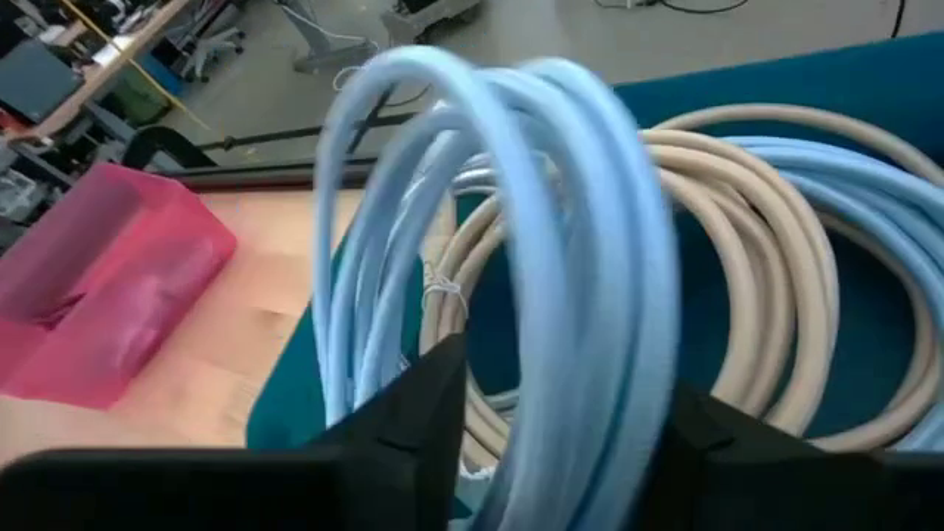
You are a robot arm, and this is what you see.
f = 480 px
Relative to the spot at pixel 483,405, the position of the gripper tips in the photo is higher.
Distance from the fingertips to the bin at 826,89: 15 centimetres.
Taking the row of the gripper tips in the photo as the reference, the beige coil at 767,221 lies above it.
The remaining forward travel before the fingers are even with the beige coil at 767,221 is 5 centimetres.
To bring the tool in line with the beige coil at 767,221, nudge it right.
